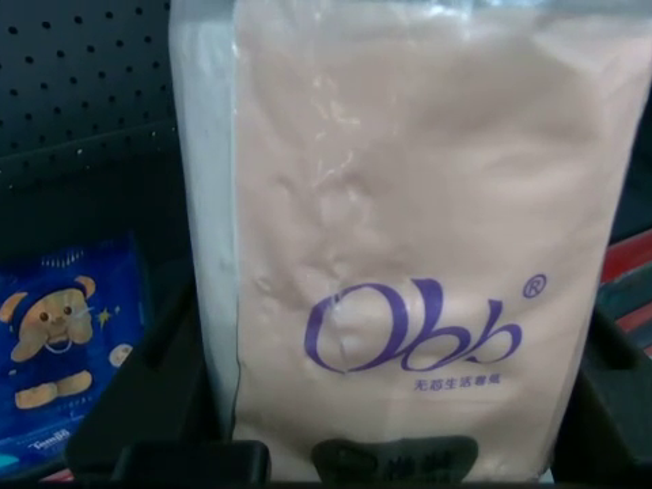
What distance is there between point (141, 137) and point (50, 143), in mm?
89 mm
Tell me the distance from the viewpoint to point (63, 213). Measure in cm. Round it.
47 cm
